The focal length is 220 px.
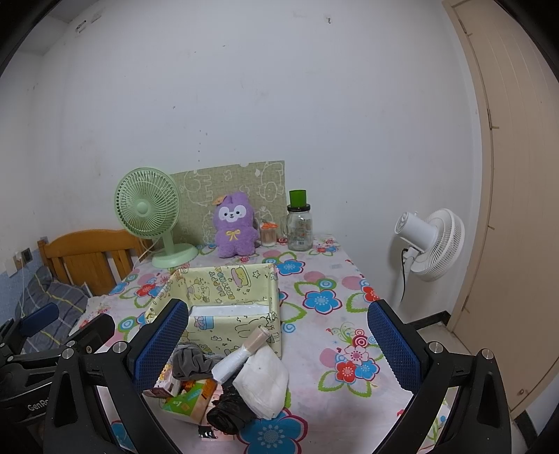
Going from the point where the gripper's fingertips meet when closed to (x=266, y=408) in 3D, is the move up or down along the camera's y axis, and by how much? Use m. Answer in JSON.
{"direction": "down", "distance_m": 0.149}

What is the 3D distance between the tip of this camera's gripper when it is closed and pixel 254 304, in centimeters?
30.1

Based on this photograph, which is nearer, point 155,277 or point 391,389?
point 391,389

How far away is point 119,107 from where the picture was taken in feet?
1.865

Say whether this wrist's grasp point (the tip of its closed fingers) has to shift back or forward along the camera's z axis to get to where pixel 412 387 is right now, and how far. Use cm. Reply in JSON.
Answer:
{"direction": "back", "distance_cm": 7.3}

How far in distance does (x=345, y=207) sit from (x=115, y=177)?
0.935m

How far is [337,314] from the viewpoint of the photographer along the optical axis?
0.380 m

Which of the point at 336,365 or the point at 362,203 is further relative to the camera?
the point at 362,203

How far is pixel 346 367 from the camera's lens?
0.864 feet

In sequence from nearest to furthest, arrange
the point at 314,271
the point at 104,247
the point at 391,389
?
the point at 391,389
the point at 314,271
the point at 104,247

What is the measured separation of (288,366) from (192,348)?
0.460ft

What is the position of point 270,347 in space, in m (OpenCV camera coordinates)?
(-0.010, 0.150, 0.274)

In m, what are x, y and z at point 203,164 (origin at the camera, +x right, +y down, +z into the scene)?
(-0.261, -0.263, 0.695)

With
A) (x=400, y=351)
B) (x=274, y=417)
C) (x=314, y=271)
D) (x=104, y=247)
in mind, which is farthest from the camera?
(x=104, y=247)

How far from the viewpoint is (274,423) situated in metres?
0.190

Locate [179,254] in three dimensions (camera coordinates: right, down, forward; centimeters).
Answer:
(-32.4, 4.9, 65.8)

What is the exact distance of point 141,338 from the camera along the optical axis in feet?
0.226

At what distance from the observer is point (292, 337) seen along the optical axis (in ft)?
1.101

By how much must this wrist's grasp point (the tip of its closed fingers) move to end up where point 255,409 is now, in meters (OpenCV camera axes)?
(-0.026, 0.152, 0.053)

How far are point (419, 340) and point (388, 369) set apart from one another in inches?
9.94

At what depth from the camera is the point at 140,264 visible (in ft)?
2.118

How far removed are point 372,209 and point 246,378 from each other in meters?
0.761

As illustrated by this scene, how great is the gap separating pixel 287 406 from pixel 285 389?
2.8 centimetres

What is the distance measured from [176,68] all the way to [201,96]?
18.6 centimetres

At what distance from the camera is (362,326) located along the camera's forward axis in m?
0.339

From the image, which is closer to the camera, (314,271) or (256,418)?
(256,418)

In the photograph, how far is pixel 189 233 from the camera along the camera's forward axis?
0.775 metres
